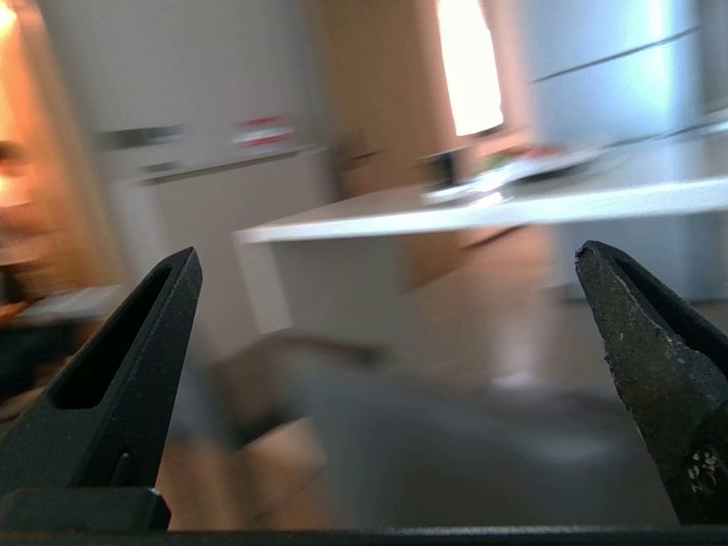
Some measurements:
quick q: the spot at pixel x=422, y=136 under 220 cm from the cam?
no
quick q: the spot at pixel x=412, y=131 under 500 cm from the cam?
yes
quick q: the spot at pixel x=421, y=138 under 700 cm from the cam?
yes
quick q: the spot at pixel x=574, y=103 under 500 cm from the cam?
yes
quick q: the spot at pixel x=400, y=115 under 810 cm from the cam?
yes
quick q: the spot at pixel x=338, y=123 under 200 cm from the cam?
no
